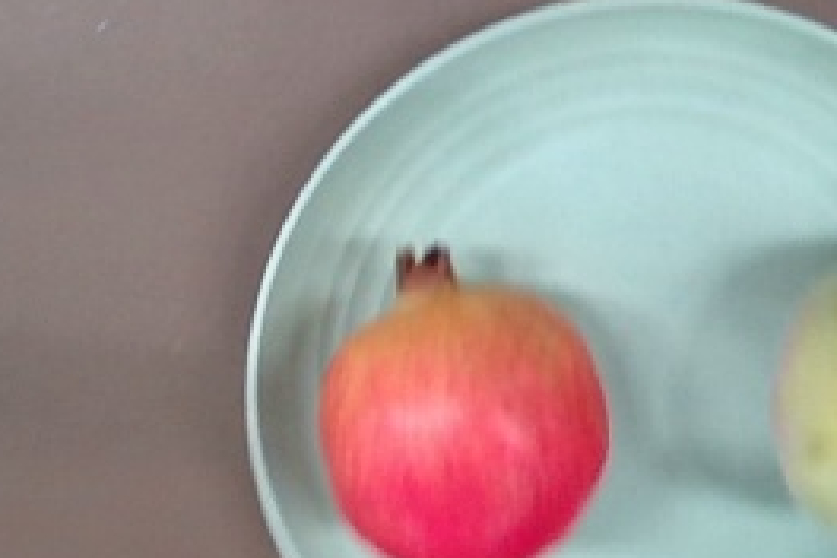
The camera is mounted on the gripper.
**From the camera's view, compared with the fruit at 461,420, is the mint green plate at 657,160 right or left?**
right

**Is the fruit at 461,420 slimmer than 3.8 centimeters?**
No.

**For moving the fruit at 461,420 to the mint green plate at 657,160, state the direction in the image: up or down.**
up

